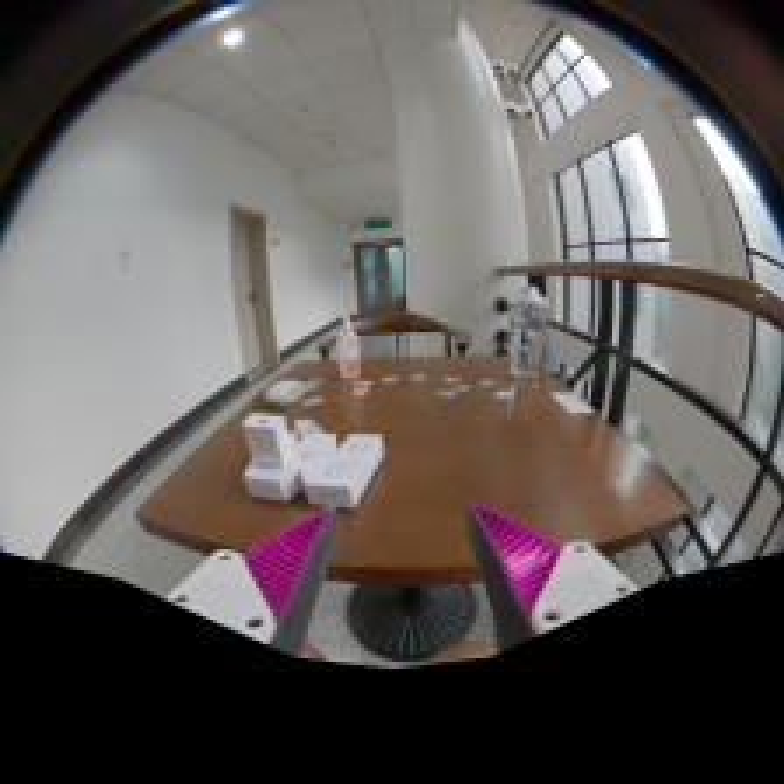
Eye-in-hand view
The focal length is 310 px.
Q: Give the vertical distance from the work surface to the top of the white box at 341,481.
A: Roughly 1.4 inches.
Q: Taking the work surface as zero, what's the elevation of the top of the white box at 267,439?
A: Roughly 3.5 inches.
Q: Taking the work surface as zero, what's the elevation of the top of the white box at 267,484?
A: Roughly 1.4 inches.
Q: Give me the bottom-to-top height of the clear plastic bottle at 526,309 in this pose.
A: Roughly 7.1 inches.
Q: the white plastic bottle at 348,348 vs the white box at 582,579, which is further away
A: The white plastic bottle.
